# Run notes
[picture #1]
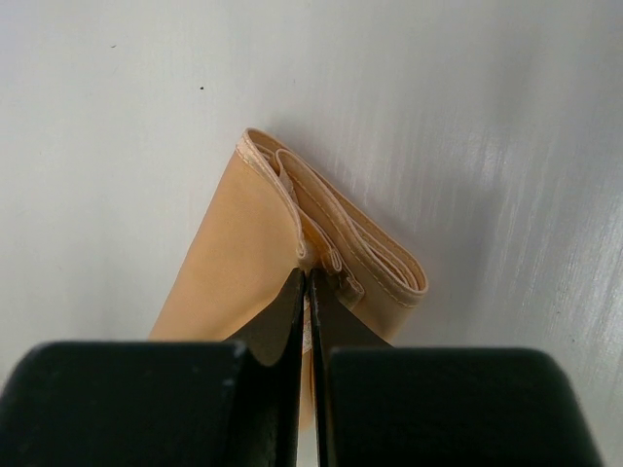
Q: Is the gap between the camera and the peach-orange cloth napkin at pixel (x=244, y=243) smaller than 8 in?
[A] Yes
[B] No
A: A
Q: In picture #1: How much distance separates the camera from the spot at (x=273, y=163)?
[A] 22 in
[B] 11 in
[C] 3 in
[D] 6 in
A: D
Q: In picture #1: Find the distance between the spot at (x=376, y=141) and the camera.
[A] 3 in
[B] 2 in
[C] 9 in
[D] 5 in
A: D
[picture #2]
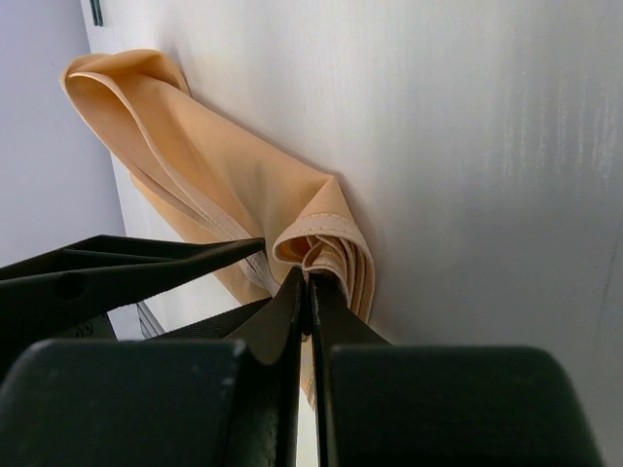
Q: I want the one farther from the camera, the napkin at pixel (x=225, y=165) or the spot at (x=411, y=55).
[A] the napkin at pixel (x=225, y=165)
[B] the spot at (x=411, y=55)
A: A
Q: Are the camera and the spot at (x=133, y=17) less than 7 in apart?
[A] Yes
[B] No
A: B
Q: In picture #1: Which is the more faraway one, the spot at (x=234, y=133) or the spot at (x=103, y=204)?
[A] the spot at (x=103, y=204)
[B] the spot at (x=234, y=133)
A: A
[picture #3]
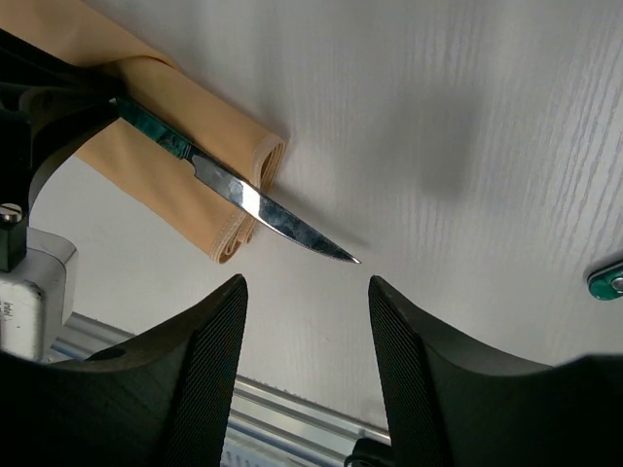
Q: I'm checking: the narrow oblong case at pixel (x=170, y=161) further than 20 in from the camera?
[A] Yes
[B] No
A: B
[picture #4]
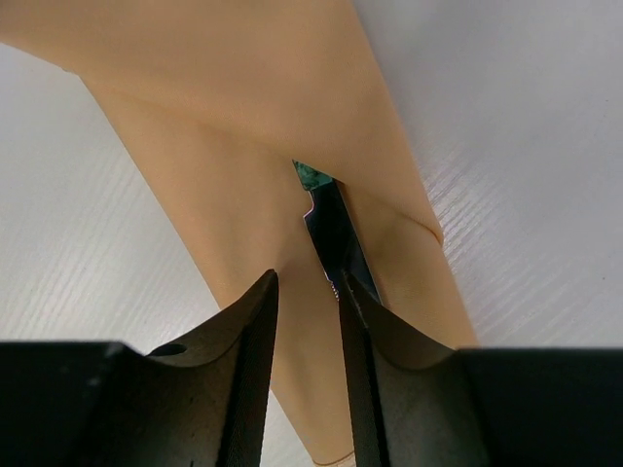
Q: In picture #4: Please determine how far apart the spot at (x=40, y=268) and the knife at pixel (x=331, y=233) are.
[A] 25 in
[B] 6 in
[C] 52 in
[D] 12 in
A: B
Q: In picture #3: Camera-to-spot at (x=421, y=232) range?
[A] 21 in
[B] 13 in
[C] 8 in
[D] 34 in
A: C
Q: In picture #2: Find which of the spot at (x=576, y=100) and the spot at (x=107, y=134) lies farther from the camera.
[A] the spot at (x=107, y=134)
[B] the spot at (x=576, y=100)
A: A
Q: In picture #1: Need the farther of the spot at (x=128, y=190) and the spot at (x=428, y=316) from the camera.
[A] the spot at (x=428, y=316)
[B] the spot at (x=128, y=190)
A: B
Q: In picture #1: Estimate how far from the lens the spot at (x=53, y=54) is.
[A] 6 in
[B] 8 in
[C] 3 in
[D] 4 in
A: B
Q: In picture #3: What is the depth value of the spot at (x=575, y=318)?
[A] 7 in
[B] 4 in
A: A
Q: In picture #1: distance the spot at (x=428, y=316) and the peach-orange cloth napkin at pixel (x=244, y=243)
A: 3 in
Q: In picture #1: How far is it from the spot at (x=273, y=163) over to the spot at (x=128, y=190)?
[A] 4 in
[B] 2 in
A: A
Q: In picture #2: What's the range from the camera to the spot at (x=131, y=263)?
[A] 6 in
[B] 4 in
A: A
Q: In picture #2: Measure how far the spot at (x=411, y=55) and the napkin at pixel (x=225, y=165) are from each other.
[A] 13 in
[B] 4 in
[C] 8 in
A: B
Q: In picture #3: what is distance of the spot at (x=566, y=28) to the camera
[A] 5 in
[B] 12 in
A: A
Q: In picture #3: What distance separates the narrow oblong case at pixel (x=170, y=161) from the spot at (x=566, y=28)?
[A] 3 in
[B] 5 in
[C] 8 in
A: C
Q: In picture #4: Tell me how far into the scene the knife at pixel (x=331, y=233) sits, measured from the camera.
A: 6 in
